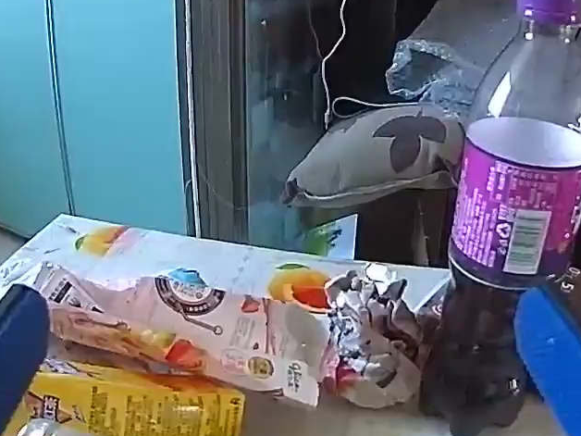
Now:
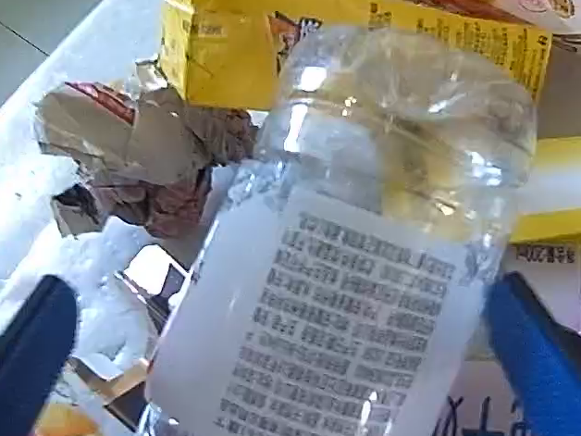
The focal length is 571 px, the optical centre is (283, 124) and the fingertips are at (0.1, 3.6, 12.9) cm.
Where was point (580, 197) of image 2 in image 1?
out of view
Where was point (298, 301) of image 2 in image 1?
out of view
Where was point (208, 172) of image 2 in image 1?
out of view
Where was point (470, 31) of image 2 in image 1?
[169, 402]
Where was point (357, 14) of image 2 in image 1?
[83, 393]
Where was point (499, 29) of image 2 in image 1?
[194, 398]
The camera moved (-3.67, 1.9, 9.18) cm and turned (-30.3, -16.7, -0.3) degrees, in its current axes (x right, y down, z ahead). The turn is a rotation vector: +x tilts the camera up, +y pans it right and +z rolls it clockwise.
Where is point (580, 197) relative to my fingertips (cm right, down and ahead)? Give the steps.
In image 1: out of view, so can't triangulate
Estimated depth ≈ 14.5 cm
Right of the camera ≈ 8.4 cm
Down from the camera ≈ 2.1 cm
From the fingertips = (right, down, depth) - fingertips = (8.4, 2.1, 14.5) - (0.1, 3.6, 12.9) = (8.3, -1.5, 1.6) cm
Is that point where the fingertips would close? no
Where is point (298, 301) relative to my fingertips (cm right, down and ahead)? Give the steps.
In image 1: out of view, so can't triangulate
Estimated depth ≈ 9.2 cm
Right of the camera ≈ 0.3 cm
Down from the camera ≈ 3.0 cm
From the fingertips = (right, down, depth) - fingertips = (0.3, 3.0, 9.2) - (0.1, 3.6, 12.9) = (0.2, -0.6, -3.7) cm
Is that point where the fingertips would close? maybe
